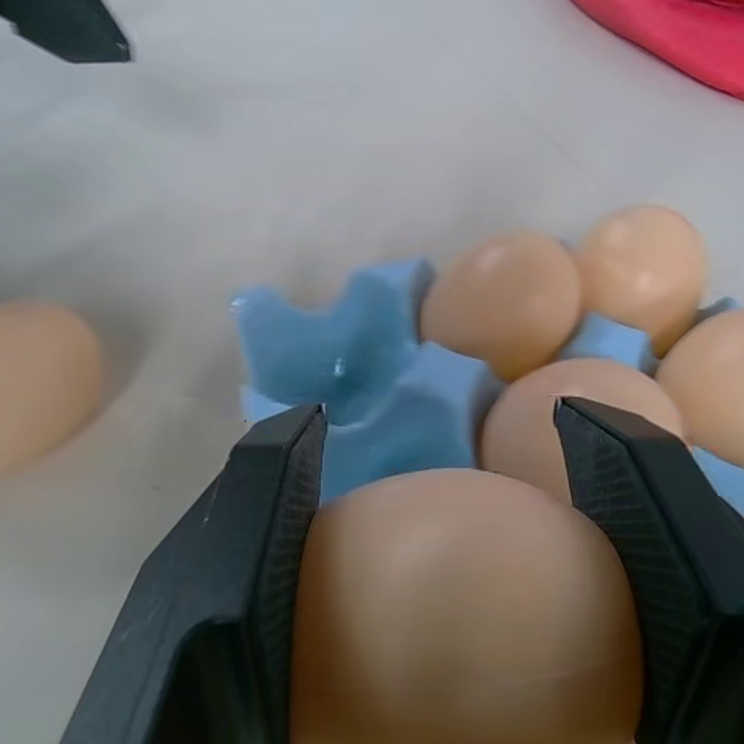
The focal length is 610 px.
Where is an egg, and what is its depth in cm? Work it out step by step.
Position in the image: (501, 309)
Edge pixels: (448, 268), (572, 332)
Span in pixels = √((572 − 448)² + (332 − 268)²) = 140 px
True span ≈ 3.9 cm
Depth = focal length × true span ÷ span in pixels = 610 × 3.9 ÷ 140 = 17.0 cm
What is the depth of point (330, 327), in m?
0.18
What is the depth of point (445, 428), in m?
0.15
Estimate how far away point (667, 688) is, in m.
0.06
